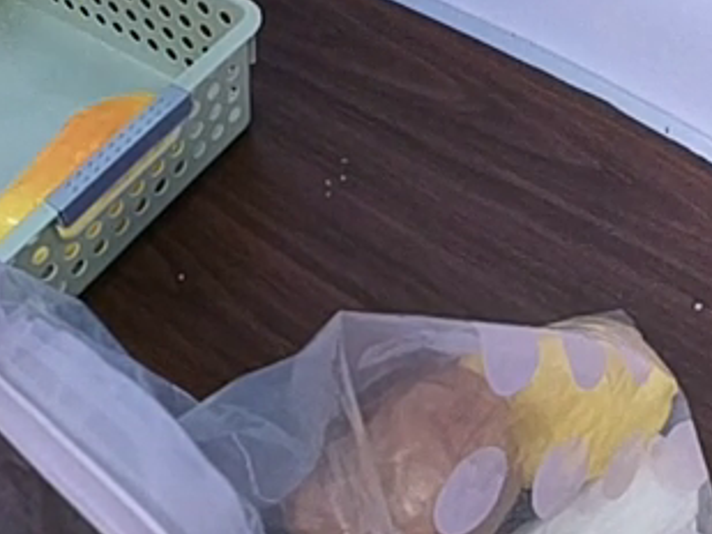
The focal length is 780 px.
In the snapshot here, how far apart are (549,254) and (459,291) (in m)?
0.05

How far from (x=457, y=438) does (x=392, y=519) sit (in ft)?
0.10

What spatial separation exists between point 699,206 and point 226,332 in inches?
10.54

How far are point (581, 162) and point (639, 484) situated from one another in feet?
0.69

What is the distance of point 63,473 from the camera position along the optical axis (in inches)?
3.52

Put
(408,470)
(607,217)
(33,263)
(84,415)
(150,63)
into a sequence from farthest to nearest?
(150,63), (607,217), (33,263), (408,470), (84,415)

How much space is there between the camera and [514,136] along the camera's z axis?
0.43 meters

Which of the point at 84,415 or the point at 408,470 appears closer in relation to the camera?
the point at 84,415

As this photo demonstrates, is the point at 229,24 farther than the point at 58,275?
Yes

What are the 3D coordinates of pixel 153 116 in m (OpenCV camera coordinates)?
(-0.085, -0.064, 0.320)

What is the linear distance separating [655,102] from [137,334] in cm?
34.2

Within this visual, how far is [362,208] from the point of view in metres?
0.40

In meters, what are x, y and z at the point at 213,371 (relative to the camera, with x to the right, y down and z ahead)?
(-0.065, 0.048, 0.350)

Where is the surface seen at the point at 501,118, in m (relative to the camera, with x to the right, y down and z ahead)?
(0.084, -0.084, 0.439)

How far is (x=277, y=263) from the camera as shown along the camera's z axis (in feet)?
1.26

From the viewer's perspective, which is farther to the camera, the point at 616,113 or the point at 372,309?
the point at 616,113

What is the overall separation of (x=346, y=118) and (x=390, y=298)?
0.12 metres

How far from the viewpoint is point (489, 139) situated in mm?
431

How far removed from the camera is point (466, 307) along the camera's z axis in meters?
0.37

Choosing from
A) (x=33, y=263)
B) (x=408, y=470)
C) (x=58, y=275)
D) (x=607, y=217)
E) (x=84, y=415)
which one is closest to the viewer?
(x=84, y=415)

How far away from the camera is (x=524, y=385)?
24.8 cm

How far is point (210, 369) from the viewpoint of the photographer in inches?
13.81

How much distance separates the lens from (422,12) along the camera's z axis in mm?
496
